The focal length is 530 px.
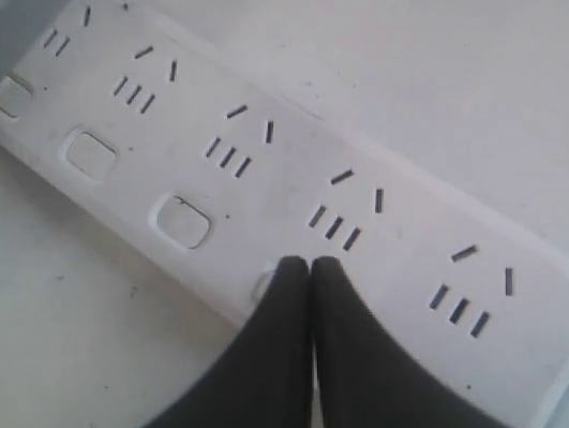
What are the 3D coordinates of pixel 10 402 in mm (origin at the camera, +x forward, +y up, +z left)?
(193, -65, 95)

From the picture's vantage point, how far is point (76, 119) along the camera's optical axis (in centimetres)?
18.3

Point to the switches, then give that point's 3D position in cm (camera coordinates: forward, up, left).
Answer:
[183, 222], at (16.6, -0.3, 3.1)

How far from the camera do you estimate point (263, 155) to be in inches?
6.53

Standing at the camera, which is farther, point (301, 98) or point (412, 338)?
point (301, 98)

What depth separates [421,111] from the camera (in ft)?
0.61

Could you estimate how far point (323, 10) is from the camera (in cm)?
20.2

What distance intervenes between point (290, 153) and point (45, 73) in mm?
96

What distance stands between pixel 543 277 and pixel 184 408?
10.7 centimetres

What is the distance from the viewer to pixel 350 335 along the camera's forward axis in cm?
9.2

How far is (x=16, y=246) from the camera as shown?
0.21 m

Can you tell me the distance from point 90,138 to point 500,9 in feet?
0.50

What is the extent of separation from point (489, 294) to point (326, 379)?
0.244 ft

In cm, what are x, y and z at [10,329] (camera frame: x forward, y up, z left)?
(20.0, -4.2, 10.0)

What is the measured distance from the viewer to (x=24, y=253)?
20.6cm

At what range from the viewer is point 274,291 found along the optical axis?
0.11 m

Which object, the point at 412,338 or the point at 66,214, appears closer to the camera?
the point at 412,338
